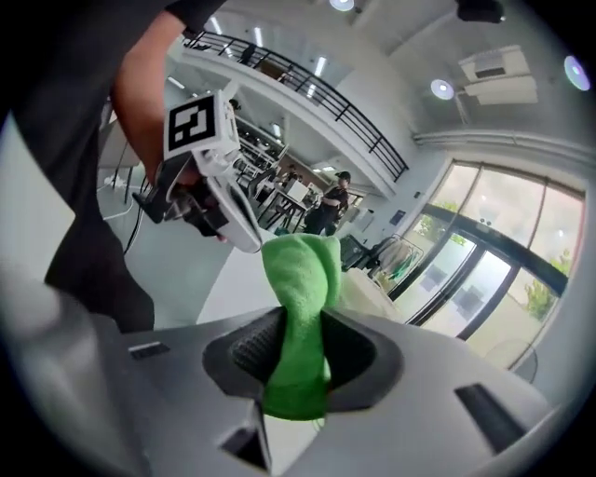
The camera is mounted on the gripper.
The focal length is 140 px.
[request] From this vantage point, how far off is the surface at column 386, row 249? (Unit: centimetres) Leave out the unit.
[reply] 285.1
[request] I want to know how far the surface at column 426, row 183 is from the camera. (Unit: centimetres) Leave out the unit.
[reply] 294.2
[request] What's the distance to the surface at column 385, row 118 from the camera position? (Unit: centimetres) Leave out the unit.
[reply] 300.7
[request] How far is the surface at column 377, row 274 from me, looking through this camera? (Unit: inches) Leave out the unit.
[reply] 137.0
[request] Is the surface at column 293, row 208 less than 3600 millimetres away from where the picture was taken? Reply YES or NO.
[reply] YES
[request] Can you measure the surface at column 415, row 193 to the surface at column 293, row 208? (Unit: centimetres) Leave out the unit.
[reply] 343.1
